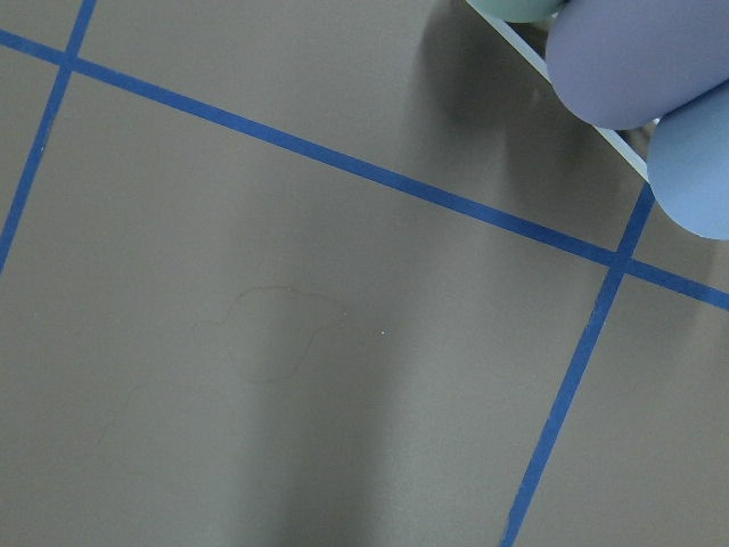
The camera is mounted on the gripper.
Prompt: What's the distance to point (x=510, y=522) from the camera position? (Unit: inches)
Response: Looks like 13.6 inches.

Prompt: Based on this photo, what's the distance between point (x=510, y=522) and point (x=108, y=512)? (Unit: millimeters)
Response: approx 281 millimeters

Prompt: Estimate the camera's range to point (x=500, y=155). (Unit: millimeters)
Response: I'd estimate 341 millimeters.

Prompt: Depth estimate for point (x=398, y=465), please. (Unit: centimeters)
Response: 35.3 centimeters from the camera.

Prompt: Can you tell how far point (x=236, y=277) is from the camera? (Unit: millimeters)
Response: Around 361 millimeters.

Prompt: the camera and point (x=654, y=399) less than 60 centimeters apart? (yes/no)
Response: Yes.

